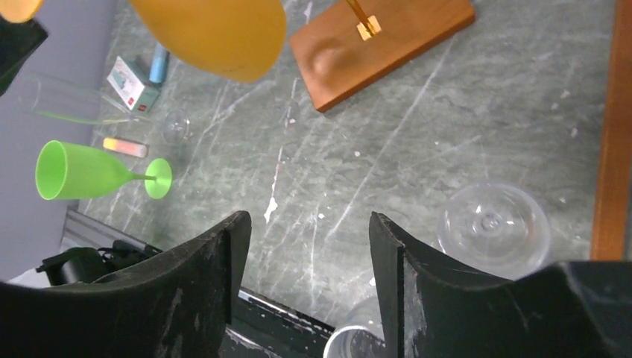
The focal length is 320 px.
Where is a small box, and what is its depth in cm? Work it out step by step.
Position in the image: (128, 80)
Endpoints: (119, 96), (144, 74)
Apparent size = sqrt((144 - 119)^2 + (96 - 74)^2) = 33 px
True size ≈ 6.4 cm
Depth = focal length * true size / apparent size = 320 * 6.4 / 33 = 62.1 cm
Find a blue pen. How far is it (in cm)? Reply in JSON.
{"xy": [159, 63], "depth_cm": 59.1}
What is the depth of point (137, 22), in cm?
65.7
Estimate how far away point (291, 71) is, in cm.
47.3
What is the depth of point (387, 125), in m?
0.401
